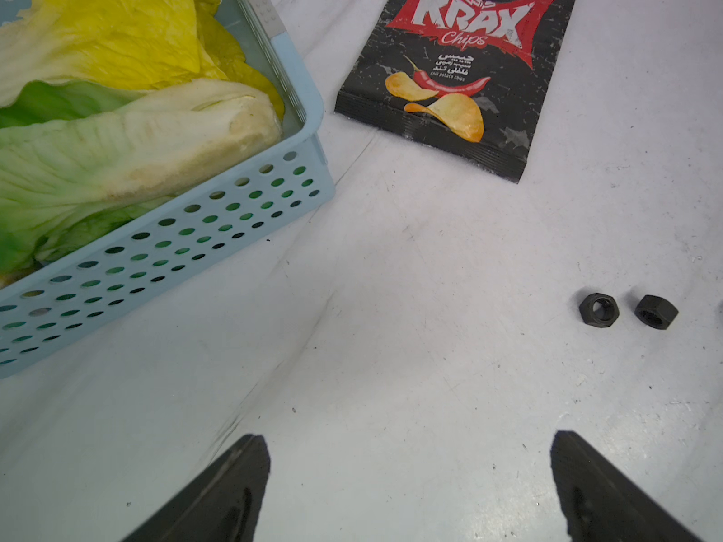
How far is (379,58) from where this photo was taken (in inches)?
9.94

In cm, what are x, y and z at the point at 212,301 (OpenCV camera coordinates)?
(-10.8, 2.1, 23.8)

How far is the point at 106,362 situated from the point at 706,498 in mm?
414

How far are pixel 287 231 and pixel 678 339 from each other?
293 millimetres

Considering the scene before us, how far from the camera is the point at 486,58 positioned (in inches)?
9.43

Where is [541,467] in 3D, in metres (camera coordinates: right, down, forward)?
(0.118, 0.121, 0.187)

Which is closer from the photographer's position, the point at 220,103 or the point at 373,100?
the point at 220,103

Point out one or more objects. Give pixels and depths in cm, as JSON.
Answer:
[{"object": "black chips bag", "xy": [453, 70], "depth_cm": 23.9}]

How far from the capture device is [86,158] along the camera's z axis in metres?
0.17

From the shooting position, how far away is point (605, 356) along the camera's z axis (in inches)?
7.66

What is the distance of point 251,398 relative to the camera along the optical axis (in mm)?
220

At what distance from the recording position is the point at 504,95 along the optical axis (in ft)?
0.76

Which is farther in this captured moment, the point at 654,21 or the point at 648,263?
the point at 654,21

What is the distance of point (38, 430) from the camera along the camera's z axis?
0.23 meters

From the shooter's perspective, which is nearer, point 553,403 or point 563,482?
point 563,482

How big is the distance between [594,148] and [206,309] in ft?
1.05

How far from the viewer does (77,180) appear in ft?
0.57

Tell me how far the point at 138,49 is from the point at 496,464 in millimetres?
317
